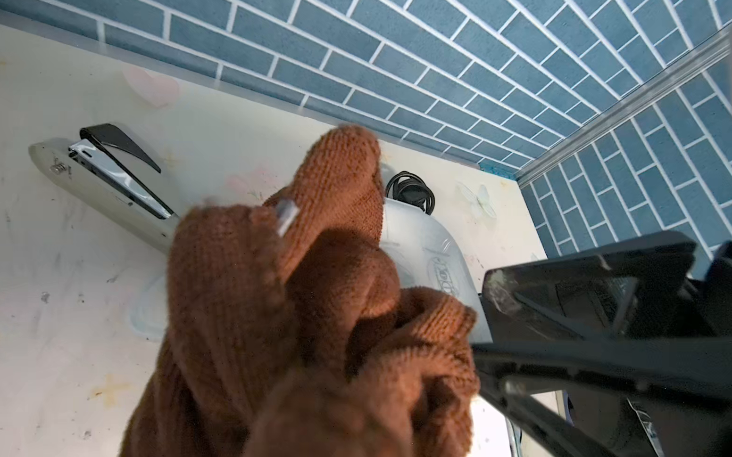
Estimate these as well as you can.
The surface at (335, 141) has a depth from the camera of 84 millimetres.
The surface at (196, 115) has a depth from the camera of 395 millimetres.
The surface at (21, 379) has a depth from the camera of 230 millimetres.
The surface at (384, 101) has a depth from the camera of 557 millimetres.
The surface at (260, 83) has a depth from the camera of 471 millimetres.
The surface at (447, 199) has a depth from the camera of 609 millimetres.
